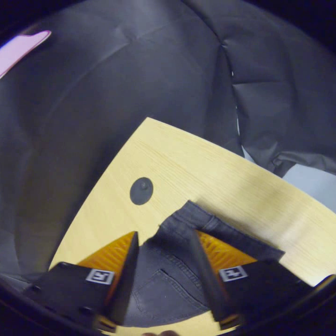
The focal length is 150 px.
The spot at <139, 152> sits 318 mm from the camera.
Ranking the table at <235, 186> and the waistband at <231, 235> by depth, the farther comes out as the table.
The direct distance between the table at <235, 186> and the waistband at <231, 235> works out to 68 mm.
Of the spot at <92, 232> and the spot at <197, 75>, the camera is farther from the spot at <197, 75>.
